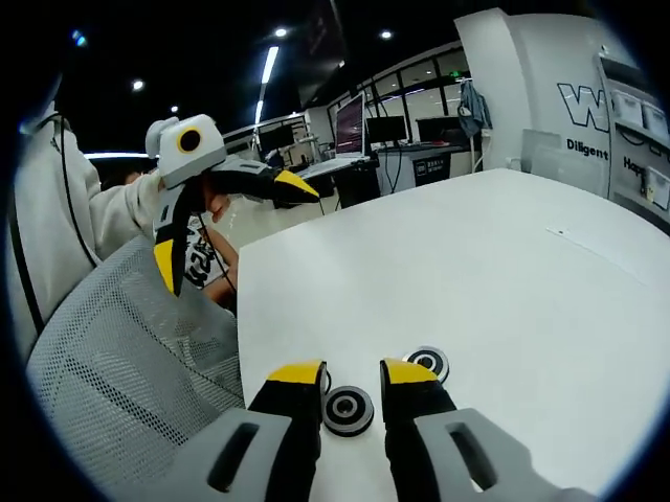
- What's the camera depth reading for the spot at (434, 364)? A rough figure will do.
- 16 cm, roughly.
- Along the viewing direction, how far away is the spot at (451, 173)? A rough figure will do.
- The camera is 215 cm from the spot at (451, 173).
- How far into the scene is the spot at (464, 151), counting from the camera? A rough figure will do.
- 205 cm from the camera.
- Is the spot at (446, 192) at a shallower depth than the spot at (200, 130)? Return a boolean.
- false
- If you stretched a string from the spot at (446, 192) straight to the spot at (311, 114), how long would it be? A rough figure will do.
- It's about 539 cm.
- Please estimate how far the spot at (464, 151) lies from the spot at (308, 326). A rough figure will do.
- Close to 261 cm.
